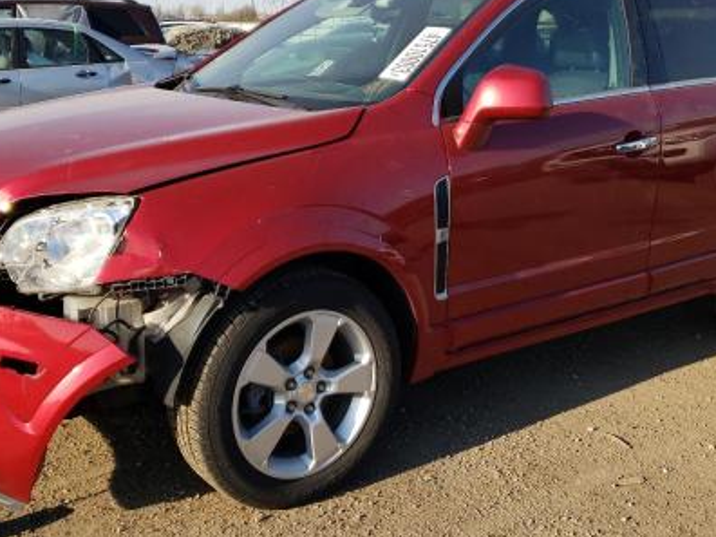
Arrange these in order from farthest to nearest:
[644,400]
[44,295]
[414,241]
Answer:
[644,400]
[414,241]
[44,295]

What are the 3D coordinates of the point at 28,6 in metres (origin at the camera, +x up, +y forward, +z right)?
(3.63, 12.86, -4.57)

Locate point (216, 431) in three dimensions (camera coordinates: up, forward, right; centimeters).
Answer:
(-50, 290, -43)

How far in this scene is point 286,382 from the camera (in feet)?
10.1

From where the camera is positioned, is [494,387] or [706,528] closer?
[706,528]

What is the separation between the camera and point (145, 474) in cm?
336

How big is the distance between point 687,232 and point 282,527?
7.56ft

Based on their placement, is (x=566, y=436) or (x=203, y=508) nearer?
(x=203, y=508)

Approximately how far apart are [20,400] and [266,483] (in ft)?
2.78

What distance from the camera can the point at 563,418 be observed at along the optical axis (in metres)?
3.94

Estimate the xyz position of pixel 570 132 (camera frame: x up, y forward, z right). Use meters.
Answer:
(0.53, 3.65, 0.83)

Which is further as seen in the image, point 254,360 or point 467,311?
point 467,311

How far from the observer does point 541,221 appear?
3.61m

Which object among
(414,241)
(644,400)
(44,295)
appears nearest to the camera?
(44,295)

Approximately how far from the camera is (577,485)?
3410 mm

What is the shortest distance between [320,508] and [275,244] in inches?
37.5

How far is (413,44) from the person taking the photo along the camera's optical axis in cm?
355

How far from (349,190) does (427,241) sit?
0.37 metres

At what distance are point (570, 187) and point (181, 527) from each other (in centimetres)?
191

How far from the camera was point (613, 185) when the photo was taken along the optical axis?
3834 mm

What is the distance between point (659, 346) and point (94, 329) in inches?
124

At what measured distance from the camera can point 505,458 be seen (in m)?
3.58

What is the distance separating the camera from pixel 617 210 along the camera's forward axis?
3.88 metres
